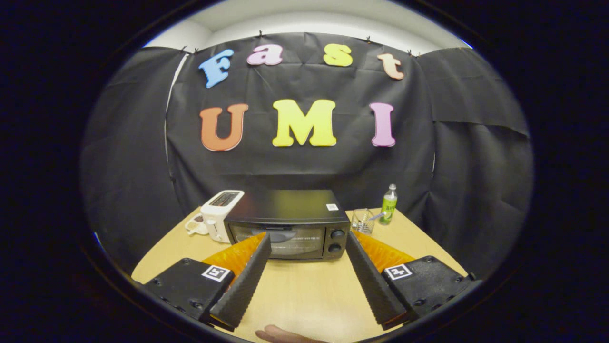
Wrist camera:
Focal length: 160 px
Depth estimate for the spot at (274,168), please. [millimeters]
823 millimeters
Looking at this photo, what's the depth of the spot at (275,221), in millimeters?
356 millimeters
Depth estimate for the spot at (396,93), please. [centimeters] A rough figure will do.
74 centimeters
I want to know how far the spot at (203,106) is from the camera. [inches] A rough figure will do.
28 inches
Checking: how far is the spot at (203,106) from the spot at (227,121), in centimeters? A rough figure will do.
23 centimeters
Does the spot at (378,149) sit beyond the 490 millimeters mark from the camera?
Yes
